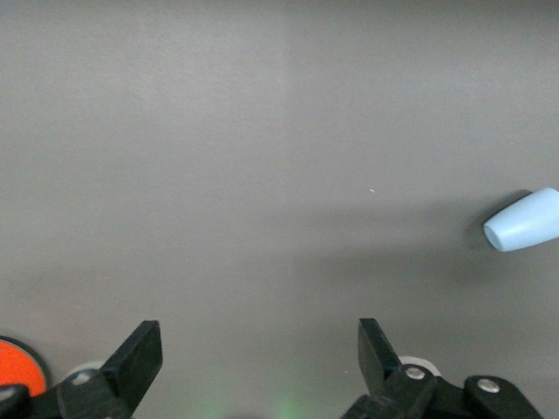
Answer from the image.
**Compute the depth of the spot near (524, 221) in camera coordinates. In centimetres, please. Answer in JSON.**
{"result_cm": 50.8}

**is point (163, 312) further away than 20 centimeters from cam
Answer in JSON.**
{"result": true}

**I want to know how far point (516, 49) is from the camera. In centimetres, please. Answer in JSON.**
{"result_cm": 51.0}

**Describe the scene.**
A mostly bare grey surface is seen from above, with two black gripper fingers at the bottom edge. A pale blue, tapered object enters from the right, and part of a round orange object with a dark rim shows at the lower left.

**Looking at this photo, what's the depth of point (275, 120)? In centimetres, please. Answer in JSON.**
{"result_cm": 52.5}

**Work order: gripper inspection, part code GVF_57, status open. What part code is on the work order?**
The part code on the work order is GVF_57.

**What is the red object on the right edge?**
The object on the right edge is light blue, not red.

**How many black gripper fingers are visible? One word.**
Two

